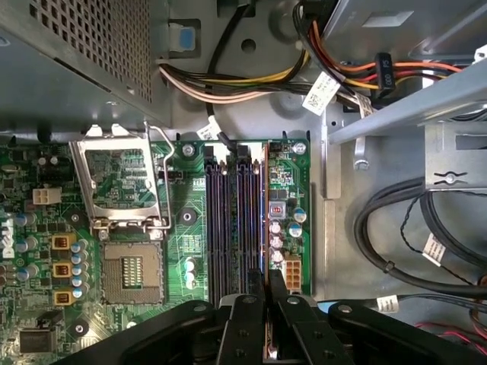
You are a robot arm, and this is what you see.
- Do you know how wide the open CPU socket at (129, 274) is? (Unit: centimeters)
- It's about 3.9 cm across.
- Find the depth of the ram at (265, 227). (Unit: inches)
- Depth: 7.5 in.
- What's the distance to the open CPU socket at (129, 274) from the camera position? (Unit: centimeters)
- The camera is 20.0 cm from the open CPU socket at (129, 274).
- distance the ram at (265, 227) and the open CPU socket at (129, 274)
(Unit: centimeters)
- approx 9.6 cm
